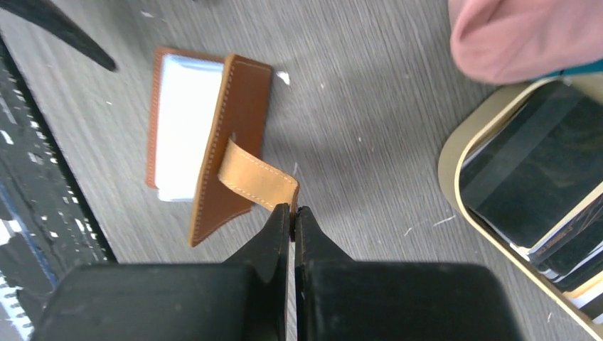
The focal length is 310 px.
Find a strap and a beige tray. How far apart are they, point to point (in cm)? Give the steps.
Strap: at (258, 181), depth ~ 14.4 cm
Beige tray: at (491, 115), depth ~ 16.7 cm
Offset in the image plane ~ 12.9 cm
Depth offset = 16.7 - 14.4 = 2.3 cm
Distance = sqrt(offset in the image plane**2 + depth offset**2) = sqrt(12.9**2 + 2.3**2) = 13.1 cm
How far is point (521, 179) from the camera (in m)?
0.177
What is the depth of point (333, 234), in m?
0.234
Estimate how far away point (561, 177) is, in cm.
17.2
